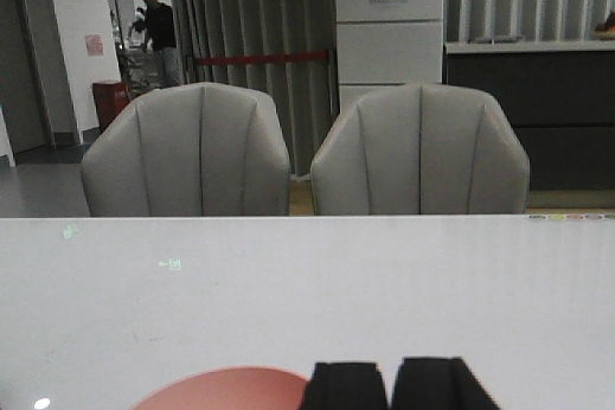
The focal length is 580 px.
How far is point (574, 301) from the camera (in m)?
0.627
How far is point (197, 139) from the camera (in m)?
1.331
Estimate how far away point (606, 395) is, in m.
0.469
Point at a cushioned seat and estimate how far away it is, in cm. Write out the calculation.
Pixel: (193, 151)
Edges: (89, 150), (285, 148)
Span in the image = √((285 − 89)² + (150 − 148)²) = 196 px
True span ≈ 41.7 cm
Depth = focal length × true span / span in the image = 580 × 41.7 / 196 = 123.4 cm
